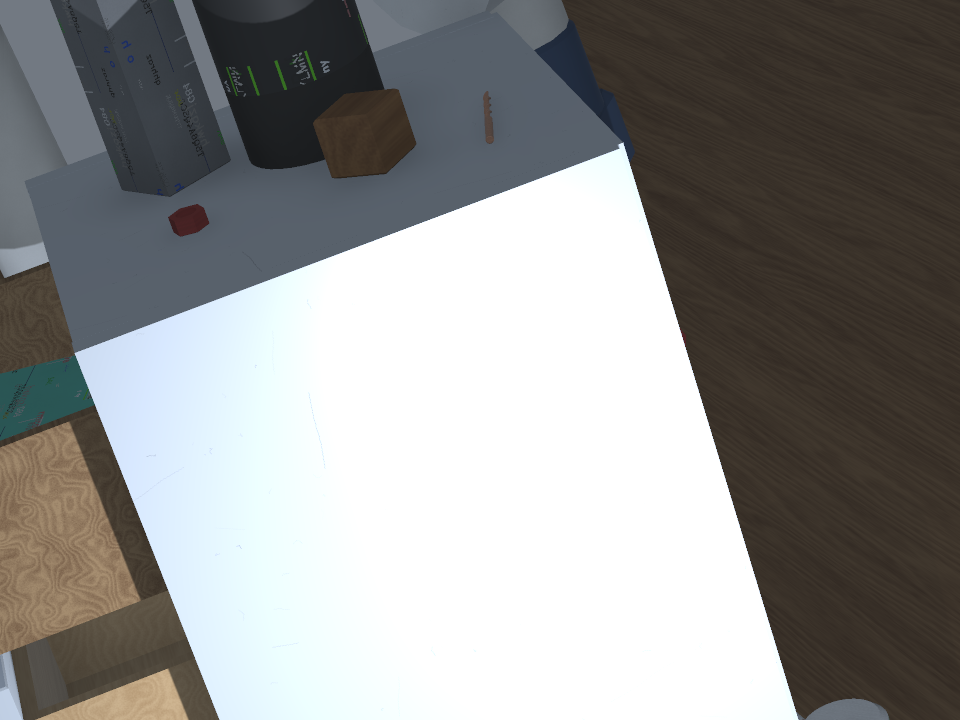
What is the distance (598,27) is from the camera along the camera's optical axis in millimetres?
6149

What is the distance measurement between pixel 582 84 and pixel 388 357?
13.77 inches

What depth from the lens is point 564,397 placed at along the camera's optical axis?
1.41 m

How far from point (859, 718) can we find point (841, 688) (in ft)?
6.44

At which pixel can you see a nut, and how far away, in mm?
(188,220), 1445 mm

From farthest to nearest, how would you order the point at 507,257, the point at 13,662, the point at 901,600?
1. the point at 901,600
2. the point at 13,662
3. the point at 507,257

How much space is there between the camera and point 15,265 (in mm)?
1962

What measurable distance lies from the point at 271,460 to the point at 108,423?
78mm

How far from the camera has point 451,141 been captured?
57.28 inches

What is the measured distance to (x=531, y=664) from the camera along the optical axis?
1.46 m

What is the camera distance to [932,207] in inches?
190.26

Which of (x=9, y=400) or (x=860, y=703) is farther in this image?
(x=860, y=703)

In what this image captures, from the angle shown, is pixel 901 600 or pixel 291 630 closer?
pixel 291 630

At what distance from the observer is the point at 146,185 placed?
4.973 ft

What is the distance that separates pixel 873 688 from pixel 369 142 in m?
2.29

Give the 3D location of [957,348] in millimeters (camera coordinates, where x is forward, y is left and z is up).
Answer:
(4355, -689, 17)

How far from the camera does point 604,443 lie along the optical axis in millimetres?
1426

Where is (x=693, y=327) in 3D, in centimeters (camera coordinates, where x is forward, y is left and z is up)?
(469.5, -33.2, 5.1)
